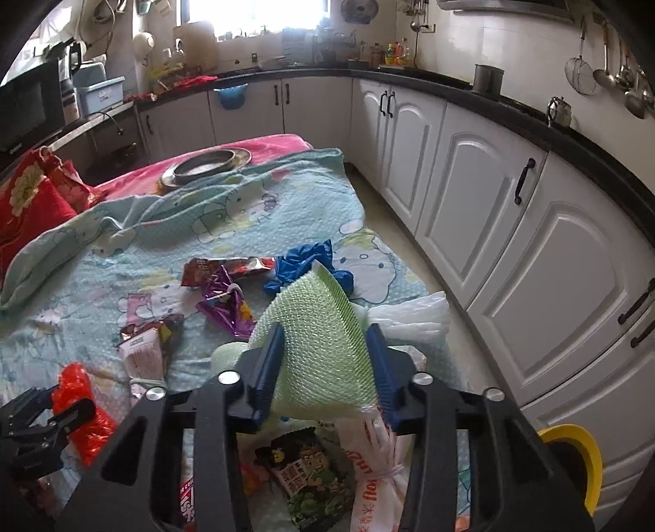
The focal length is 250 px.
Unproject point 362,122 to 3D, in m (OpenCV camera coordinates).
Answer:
(0.209, -0.814, 1.226)

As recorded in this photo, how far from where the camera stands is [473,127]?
0.544 m

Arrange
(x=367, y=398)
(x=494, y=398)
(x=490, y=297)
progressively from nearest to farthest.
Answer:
(x=494, y=398), (x=367, y=398), (x=490, y=297)

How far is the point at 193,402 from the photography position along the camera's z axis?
6.6 cm

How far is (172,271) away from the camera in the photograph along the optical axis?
0.845 ft

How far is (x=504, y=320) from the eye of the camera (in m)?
0.585

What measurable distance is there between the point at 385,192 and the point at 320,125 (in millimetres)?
594

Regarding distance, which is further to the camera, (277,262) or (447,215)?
(447,215)

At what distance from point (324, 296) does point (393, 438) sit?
92 millimetres

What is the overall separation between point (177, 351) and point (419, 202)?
38.23 inches

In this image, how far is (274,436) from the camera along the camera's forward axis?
142 mm

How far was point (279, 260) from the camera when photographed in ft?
0.764

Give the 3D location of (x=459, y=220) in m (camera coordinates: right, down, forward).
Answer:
(0.437, -0.156, 0.726)

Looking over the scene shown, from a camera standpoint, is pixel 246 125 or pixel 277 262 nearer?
pixel 277 262

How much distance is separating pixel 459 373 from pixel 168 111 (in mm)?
1620

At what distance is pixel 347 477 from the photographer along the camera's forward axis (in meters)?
0.122

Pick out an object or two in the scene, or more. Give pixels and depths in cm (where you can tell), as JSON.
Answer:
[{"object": "green foam net", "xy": [324, 344]}, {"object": "white cabinets", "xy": [471, 184], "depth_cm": 63.1}, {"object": "pink blanket", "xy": [270, 145], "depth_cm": 53.4}, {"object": "yellow bin", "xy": [581, 454]}, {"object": "metal dish", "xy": [209, 162], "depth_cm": 46.8}, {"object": "red pillow", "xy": [29, 201]}]

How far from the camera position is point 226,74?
1325 mm
